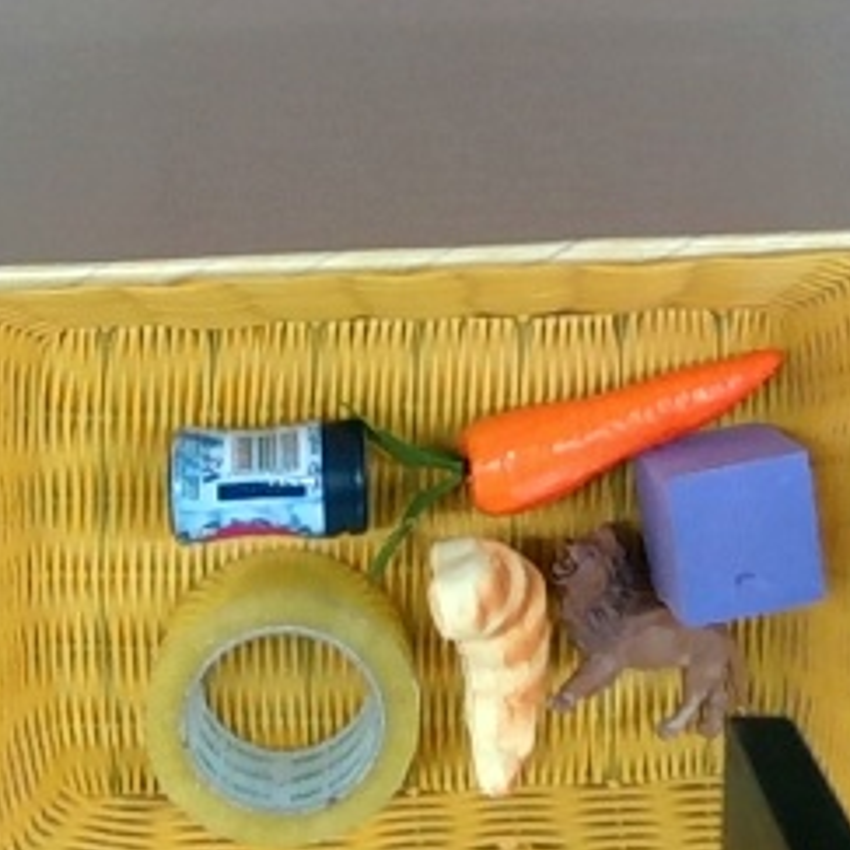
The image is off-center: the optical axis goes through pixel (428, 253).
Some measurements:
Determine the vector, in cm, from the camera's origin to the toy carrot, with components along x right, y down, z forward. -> [4.0, 8.3, 55.3]
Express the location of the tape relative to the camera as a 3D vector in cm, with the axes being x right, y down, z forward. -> [-7.0, 22.4, 56.1]
